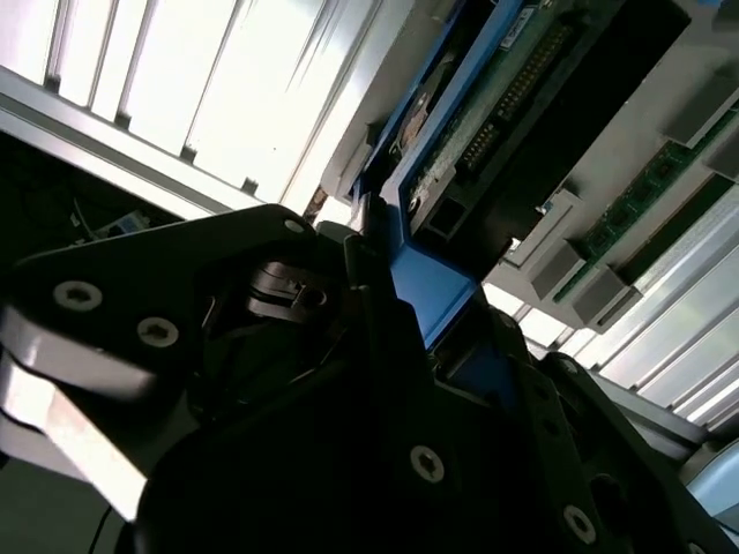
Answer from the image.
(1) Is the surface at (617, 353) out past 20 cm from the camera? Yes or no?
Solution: Yes
